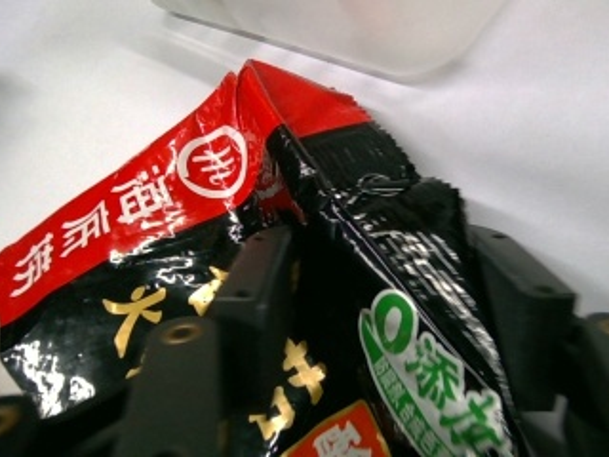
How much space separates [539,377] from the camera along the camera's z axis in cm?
6.6

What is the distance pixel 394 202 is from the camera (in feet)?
0.277

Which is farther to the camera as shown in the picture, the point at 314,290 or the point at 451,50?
the point at 451,50

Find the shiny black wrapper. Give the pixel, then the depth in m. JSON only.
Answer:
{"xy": [387, 248], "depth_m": 0.076}

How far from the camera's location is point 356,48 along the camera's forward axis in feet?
0.479

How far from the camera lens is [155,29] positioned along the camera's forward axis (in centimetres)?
26.5

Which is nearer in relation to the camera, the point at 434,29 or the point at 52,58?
the point at 434,29

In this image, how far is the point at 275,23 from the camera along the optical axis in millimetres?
173

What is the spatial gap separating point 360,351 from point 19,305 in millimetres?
89

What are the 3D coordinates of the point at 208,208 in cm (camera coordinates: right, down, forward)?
(-2.6, -0.5, 11.5)

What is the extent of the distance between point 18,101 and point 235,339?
1.058 ft

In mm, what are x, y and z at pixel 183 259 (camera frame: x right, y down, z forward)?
(-30, 8, 106)

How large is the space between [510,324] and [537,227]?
50mm

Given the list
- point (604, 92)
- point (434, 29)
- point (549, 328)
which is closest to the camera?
point (549, 328)

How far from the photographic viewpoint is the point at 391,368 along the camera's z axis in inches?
2.89

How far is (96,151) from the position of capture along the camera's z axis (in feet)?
0.755

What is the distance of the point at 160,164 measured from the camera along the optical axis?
0.133 metres
